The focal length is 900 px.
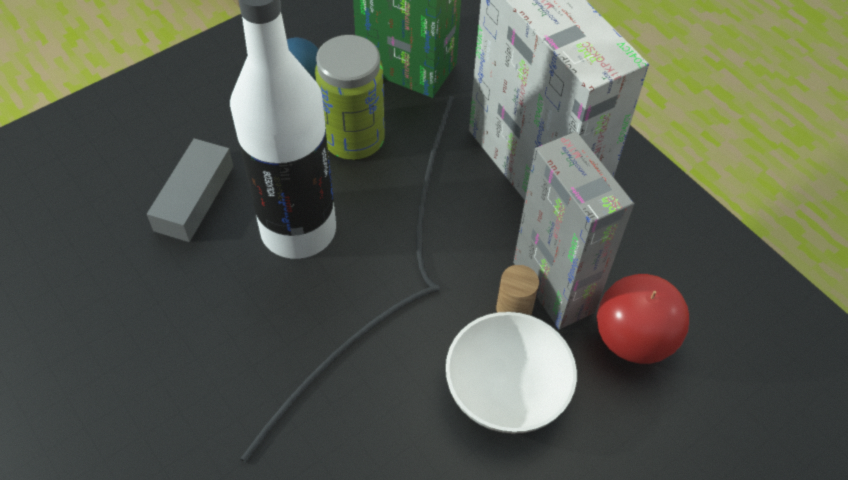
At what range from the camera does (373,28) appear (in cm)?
96.4

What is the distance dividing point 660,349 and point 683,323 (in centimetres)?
3.1

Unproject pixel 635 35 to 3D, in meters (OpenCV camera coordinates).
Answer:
(0.534, -0.517, 2.281)

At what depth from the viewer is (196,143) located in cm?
92.6

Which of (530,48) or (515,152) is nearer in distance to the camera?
(530,48)

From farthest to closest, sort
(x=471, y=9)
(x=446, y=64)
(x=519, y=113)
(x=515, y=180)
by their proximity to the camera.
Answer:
(x=471, y=9) > (x=446, y=64) > (x=515, y=180) > (x=519, y=113)

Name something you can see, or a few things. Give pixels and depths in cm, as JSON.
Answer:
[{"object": "box", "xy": [571, 227], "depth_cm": 73.6}]

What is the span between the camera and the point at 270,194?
801 millimetres

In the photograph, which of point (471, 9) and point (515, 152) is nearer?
point (515, 152)

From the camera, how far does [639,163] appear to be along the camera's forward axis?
96.0cm

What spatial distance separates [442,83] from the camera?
1017 millimetres

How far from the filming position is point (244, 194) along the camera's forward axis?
3.044 ft

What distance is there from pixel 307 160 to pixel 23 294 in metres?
0.317

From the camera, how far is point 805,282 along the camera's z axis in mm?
881

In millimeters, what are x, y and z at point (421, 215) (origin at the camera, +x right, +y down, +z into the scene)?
(-3, -25, 910)

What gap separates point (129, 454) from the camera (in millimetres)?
773

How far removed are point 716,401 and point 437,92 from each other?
0.445 metres

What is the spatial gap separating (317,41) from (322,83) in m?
0.198
